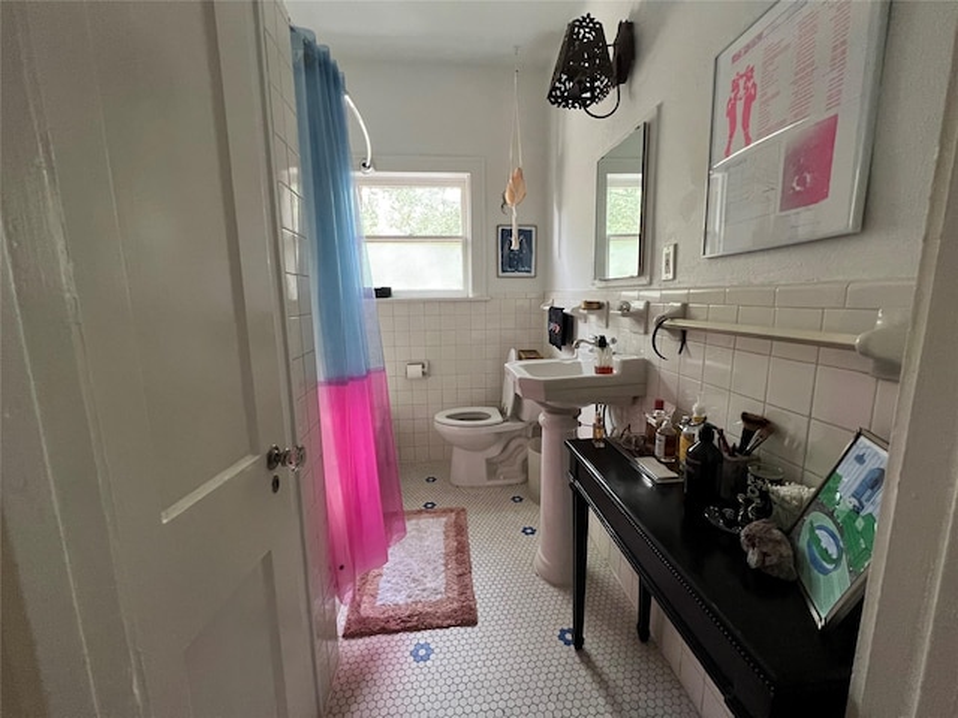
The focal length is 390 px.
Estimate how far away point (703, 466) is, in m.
0.910
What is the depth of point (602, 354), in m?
1.563
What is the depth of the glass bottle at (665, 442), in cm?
115.3
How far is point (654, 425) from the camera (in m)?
1.241
